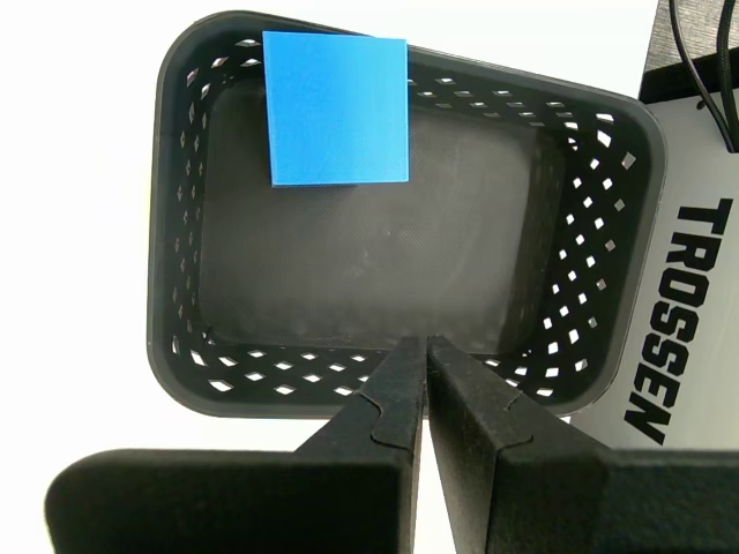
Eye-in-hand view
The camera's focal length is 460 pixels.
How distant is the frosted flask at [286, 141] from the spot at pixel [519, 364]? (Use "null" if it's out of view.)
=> null
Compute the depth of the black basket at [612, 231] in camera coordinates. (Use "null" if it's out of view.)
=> 21.2 centimetres
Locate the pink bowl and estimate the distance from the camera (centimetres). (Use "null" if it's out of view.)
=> null
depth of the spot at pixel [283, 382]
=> 19.5 centimetres
